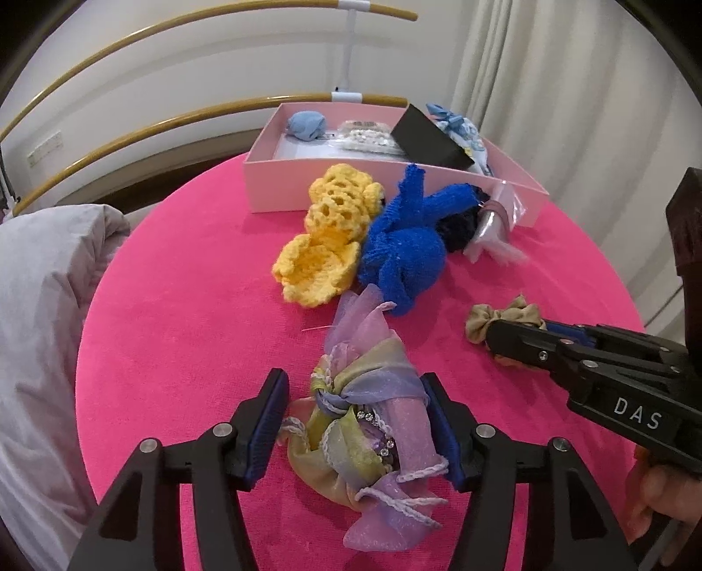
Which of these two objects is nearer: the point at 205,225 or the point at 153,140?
the point at 205,225

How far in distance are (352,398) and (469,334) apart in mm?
112

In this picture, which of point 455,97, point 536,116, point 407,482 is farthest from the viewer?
point 455,97

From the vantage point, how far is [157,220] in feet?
0.726

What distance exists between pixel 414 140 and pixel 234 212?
0.700 feet

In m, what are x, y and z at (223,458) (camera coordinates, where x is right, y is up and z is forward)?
(-0.036, -0.042, 0.063)

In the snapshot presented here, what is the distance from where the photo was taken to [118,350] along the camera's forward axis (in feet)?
0.464

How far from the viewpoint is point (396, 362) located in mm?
91

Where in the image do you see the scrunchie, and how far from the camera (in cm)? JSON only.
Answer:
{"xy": [483, 319], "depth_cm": 16.0}

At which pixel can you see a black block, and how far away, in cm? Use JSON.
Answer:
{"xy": [428, 143], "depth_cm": 25.3}

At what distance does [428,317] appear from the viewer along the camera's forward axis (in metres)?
0.181

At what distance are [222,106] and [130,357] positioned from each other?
3.092ft

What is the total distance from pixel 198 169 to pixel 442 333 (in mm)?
1050

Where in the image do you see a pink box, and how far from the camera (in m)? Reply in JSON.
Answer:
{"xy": [281, 185], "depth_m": 0.211}

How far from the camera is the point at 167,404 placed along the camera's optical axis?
13.1 cm

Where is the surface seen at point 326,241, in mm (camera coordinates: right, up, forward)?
(-17, 44, 178)

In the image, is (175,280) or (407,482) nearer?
(407,482)

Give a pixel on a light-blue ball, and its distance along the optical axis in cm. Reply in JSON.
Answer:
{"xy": [307, 125], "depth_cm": 30.8}

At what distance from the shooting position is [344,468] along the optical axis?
7.7 cm

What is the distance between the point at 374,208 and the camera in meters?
0.182

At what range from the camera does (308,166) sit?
0.199 meters
